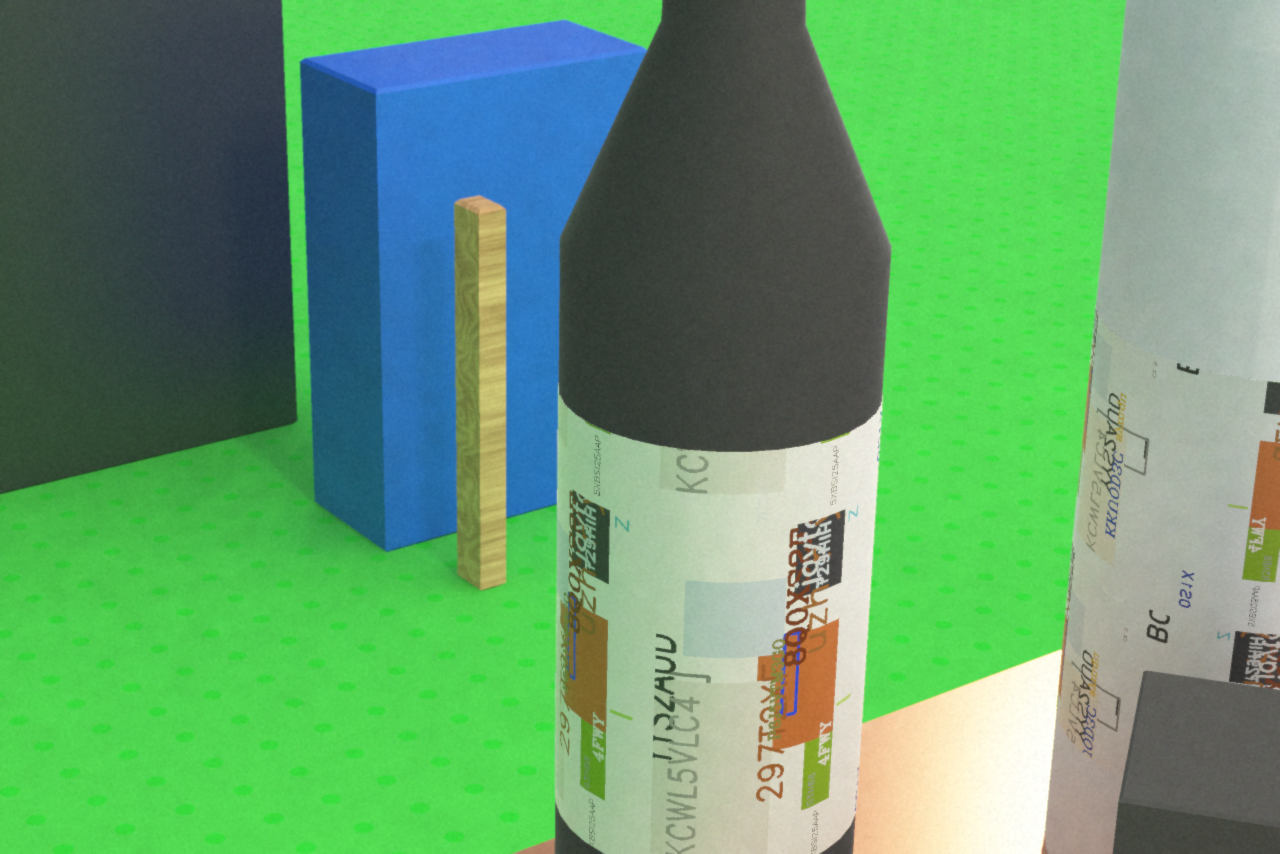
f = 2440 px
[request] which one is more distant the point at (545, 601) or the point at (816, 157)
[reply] Looks like the point at (545, 601).
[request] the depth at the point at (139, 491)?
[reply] I'd estimate 8.7 ft.
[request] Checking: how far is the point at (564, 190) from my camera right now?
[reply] 8.2 ft, roughly.
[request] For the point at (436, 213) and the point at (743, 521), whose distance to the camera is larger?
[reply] Looks like the point at (436, 213).
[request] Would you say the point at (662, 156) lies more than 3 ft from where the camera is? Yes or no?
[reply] no
